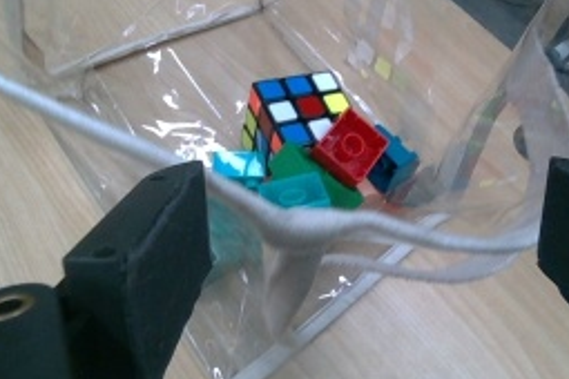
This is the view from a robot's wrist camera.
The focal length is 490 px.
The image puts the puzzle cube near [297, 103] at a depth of 301 mm.
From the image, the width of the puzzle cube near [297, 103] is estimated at 69 mm.
